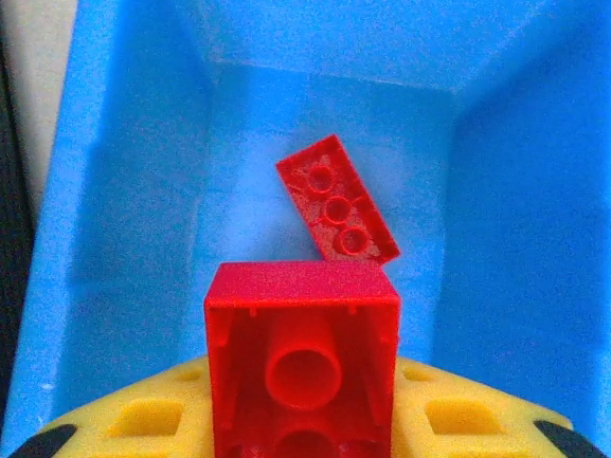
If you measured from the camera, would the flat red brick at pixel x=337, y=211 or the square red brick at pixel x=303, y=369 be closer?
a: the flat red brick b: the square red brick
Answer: b
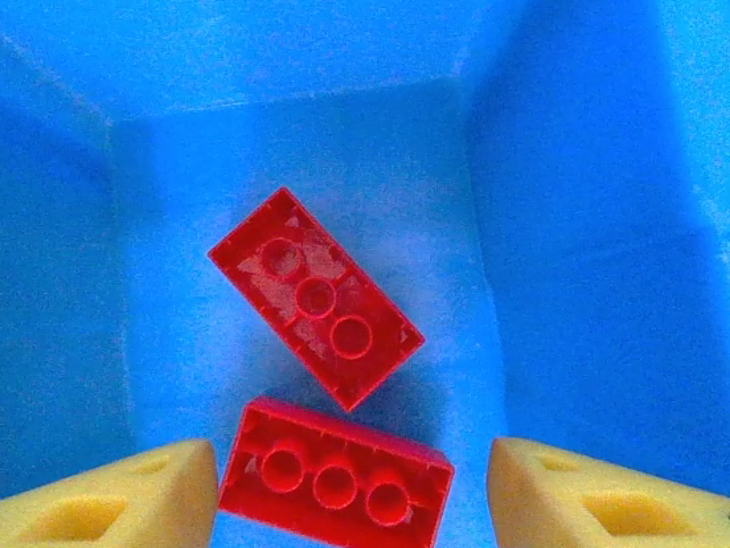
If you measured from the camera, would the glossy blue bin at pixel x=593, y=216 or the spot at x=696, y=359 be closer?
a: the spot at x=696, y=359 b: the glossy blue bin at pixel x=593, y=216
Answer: a
